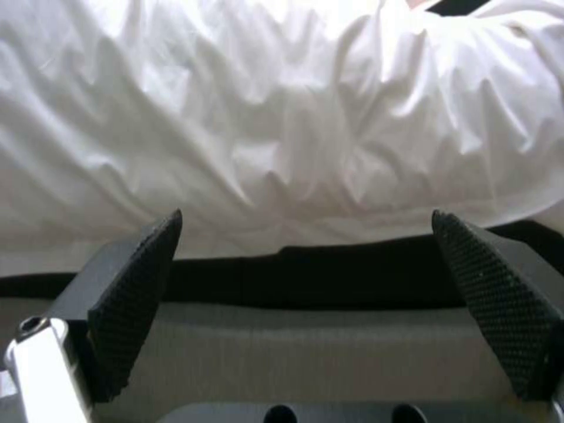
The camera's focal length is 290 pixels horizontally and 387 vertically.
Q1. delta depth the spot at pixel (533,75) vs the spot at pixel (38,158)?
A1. The spot at pixel (533,75) is farther by 68 millimeters.

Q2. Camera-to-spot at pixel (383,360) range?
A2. Estimated at 536 millimeters.

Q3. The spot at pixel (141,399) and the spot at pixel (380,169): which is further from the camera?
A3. The spot at pixel (141,399) is more distant.

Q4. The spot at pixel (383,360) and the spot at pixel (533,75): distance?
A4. About 408 millimeters.

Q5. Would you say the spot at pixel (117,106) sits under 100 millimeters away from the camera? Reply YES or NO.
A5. NO

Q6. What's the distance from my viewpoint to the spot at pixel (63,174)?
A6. 319 millimeters or so.

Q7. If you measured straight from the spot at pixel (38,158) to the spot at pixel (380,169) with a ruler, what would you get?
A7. 403 millimeters or so.

